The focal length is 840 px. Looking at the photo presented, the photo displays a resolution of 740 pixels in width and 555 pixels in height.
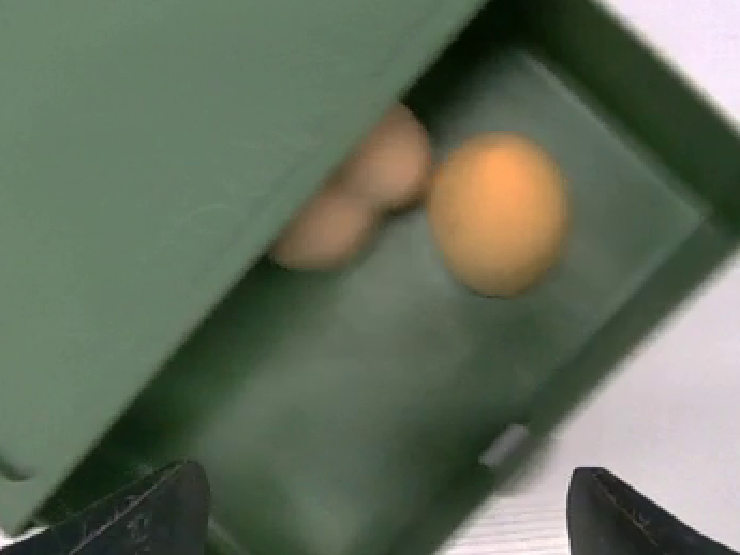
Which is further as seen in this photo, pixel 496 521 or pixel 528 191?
pixel 496 521

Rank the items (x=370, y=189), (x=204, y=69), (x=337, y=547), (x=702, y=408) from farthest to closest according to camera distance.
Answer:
(x=702, y=408), (x=337, y=547), (x=370, y=189), (x=204, y=69)

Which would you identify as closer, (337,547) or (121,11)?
(121,11)

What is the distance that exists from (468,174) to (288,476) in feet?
0.361

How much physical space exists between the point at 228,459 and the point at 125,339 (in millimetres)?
79

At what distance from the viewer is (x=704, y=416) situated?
380 mm

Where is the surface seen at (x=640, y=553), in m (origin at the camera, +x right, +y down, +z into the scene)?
(0.033, 0.034, 0.098)

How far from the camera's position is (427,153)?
234mm

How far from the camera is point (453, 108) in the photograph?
25.2 centimetres

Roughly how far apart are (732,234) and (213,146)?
5.18 inches

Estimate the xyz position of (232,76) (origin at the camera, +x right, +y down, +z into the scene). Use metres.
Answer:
(-0.030, -0.044, 0.194)

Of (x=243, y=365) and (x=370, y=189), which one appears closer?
(x=370, y=189)

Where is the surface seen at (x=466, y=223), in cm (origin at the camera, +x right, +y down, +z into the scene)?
(2.5, -1.3, 21.5)

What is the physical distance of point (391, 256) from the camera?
0.834 feet

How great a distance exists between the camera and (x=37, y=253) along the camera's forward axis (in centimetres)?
19.9

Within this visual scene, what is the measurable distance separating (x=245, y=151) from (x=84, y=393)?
0.067m

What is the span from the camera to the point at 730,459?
0.377m

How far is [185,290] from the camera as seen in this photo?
0.630ft

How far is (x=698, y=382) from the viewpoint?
0.381 metres

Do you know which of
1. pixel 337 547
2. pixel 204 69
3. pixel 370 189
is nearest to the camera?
pixel 204 69

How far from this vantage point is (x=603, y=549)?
118mm

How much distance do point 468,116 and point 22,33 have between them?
11.9 centimetres

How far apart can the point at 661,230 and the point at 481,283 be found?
0.059 m
